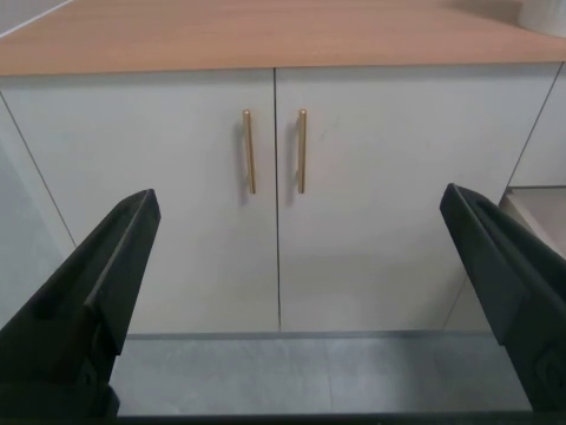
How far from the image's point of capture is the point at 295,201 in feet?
2.272

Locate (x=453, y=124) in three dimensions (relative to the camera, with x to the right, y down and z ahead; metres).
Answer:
(0.265, -0.136, 0.605)

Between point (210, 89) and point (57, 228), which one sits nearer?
point (210, 89)

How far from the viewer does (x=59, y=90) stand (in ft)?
1.799

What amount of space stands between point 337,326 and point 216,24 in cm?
72.3

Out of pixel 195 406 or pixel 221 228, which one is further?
pixel 195 406

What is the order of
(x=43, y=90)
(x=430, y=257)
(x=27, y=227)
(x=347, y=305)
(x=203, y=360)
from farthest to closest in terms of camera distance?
(x=203, y=360) > (x=347, y=305) > (x=430, y=257) > (x=27, y=227) > (x=43, y=90)

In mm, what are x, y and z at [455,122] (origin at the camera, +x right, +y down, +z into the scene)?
(267, -139, 602)

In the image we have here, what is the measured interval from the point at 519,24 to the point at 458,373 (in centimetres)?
80.3

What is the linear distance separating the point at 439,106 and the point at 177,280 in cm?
60.1

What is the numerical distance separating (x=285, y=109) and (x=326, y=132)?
7.5 cm

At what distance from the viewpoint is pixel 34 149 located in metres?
0.608

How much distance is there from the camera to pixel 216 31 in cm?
65.9

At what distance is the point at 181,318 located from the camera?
908mm

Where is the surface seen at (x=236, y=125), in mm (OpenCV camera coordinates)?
(-72, -132, 594)

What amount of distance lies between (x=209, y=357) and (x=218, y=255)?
0.393m

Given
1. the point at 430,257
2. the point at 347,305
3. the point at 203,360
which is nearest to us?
the point at 430,257

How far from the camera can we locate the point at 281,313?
2.996ft

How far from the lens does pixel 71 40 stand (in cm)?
60.9

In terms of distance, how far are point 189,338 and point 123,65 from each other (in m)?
0.767

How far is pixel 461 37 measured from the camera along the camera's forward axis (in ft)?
1.980

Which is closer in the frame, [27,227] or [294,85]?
[294,85]

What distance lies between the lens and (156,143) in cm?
60.8
